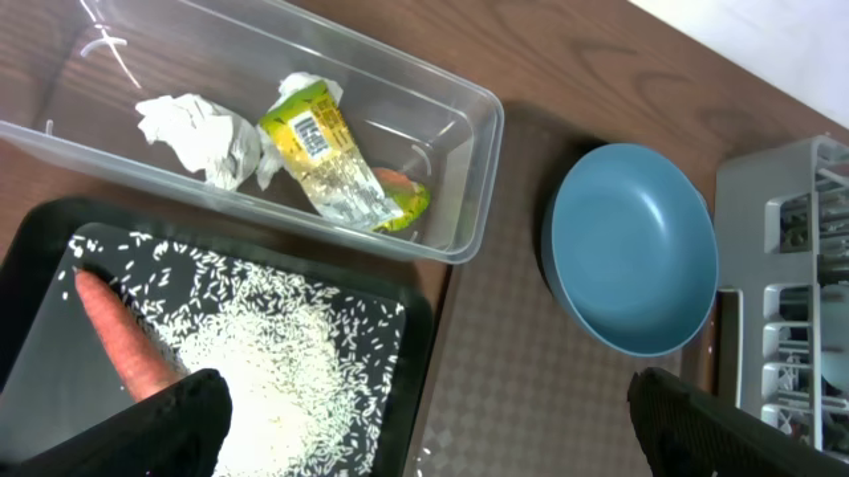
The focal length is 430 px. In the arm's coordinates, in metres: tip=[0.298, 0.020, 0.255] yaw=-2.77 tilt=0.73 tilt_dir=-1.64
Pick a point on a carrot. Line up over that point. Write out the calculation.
Carrot: pixel (142, 369)
Spot straight below the gripper: (306, 340)
Gap right in the picture ≈ -0.105 m
Gap up in the picture ≈ -0.017 m
Picture right, in the arm's axes = (cos(yaw), sin(yaw)) = (cos(-2.77), sin(-2.77)) = (-0.932, -0.363)
Picture up, in the arm's axes = (-sin(yaw), cos(yaw)) = (0.363, -0.932)
Move = gap right × picture right + gap up × picture up = -0.105 × (-0.932, -0.363) + (-0.017) × (0.363, -0.932) = (0.092, 0.054) m
Target = tip + move = (0.298, 0.020) + (0.092, 0.054) = (0.390, 0.074) m
Distance to move = √(0.092² + 0.054²) = 0.107 m
Lined up before the move (within 0.02 m)? 0.107 ≥ 0.02, so no
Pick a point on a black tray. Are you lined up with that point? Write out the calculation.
Black tray: pixel (57, 217)
Spot straight below the gripper: (306, 340)
Gap right in the picture ≈ -0.170 m
Gap up in the picture ≈ 0.084 m
Picture right, in the arm's axes = (cos(yaw), sin(yaw)) = (cos(-2.77), sin(-2.77)) = (-0.932, -0.363)
Picture up, in the arm's axes = (-sin(yaw), cos(yaw)) = (0.363, -0.932)
Move = gap right × picture right + gap up × picture up = -0.170 × (-0.932, -0.363) + 0.084 × (0.363, -0.932) = (0.189, -0.017) m
Target = tip + move = (0.298, 0.020) + (0.189, -0.017) = (0.487, 0.003) m
Distance to move = √(0.189² + (-0.017)²) = 0.190 m
Lined up (within 0.02 m)? 0.190 ≥ 0.02, so no
